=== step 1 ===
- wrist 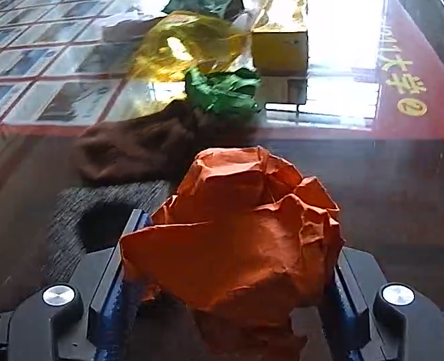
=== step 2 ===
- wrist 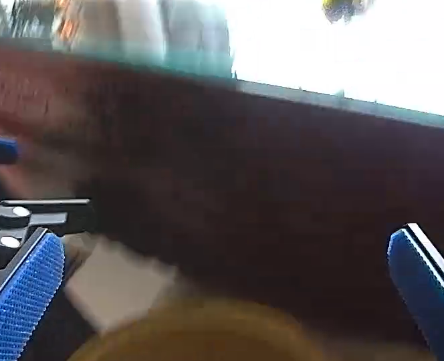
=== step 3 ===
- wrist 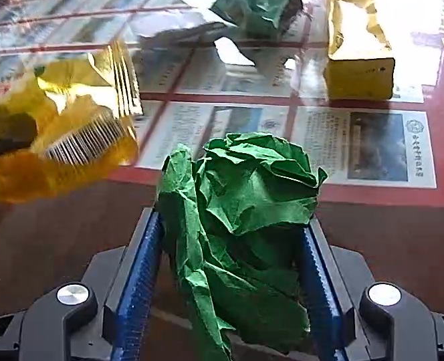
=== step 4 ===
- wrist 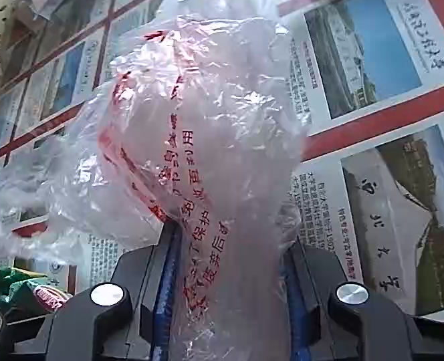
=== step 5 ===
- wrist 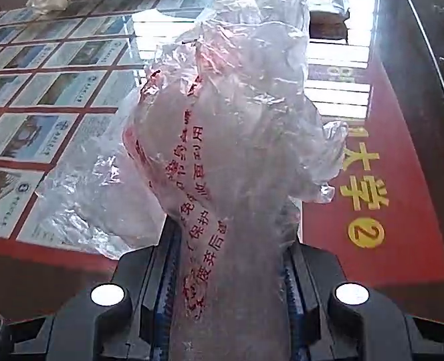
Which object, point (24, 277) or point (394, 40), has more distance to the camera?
Point (394, 40)

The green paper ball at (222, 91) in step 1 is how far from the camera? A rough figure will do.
Around 0.27 meters

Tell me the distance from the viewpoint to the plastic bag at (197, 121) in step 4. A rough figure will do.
Around 0.09 meters

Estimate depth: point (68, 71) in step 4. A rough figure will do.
Around 0.30 meters

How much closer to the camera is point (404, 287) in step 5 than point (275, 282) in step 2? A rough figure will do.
0.16 meters

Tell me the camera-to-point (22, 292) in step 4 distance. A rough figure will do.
Around 0.16 meters

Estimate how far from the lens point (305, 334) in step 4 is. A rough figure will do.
Around 0.08 meters

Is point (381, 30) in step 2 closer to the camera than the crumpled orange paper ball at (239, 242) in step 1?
No

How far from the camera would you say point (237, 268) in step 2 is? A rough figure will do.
Around 0.39 meters

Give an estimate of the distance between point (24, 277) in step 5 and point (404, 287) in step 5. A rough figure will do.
Around 0.24 meters

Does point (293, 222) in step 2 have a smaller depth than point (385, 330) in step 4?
No

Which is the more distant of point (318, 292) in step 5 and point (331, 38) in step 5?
Point (331, 38) in step 5

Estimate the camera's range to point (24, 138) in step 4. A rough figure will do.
Around 0.30 meters

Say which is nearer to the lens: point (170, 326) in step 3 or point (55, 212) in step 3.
Point (170, 326) in step 3

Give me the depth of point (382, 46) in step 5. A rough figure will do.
Around 0.43 meters

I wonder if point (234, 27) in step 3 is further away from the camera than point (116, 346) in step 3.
Yes

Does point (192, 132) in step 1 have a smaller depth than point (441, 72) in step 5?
Yes

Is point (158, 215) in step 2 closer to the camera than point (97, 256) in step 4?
No

